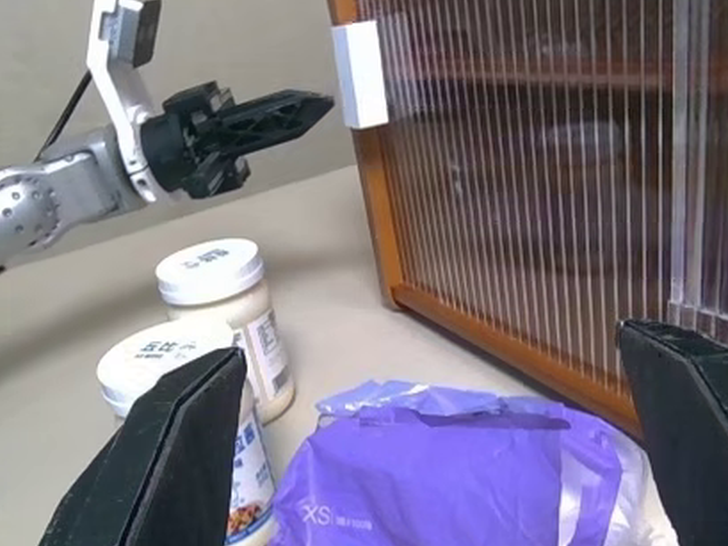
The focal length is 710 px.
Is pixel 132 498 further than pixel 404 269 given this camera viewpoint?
No

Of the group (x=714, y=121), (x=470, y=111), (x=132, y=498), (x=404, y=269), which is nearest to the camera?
(x=132, y=498)

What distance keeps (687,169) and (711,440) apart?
205 millimetres

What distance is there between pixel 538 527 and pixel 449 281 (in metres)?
0.23

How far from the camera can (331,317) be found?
0.48 m

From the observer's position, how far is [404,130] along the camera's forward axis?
1.329 feet

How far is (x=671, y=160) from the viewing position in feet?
0.87

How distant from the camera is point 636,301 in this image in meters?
0.29

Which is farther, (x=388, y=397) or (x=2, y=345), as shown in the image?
(x=2, y=345)

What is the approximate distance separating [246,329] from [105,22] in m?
0.20

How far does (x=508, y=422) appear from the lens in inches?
8.22

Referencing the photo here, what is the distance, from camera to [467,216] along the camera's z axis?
0.38m

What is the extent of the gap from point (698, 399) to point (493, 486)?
0.12 meters

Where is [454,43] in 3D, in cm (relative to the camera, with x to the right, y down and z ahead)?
(4.5, -11.3, 35.2)

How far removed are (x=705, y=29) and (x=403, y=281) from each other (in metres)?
0.25

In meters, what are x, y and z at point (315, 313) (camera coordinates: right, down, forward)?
(-0.034, 0.029, 0.493)

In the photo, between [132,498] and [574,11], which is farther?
[574,11]

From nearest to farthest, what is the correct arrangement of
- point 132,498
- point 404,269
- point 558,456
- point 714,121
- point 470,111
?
point 132,498 → point 558,456 → point 714,121 → point 470,111 → point 404,269

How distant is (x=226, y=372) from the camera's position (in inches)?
3.97

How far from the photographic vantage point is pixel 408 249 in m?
0.44

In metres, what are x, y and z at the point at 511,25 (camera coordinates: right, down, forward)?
(0.066, -0.110, 0.317)

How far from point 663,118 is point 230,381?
8.65 inches

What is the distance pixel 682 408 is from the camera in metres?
0.09
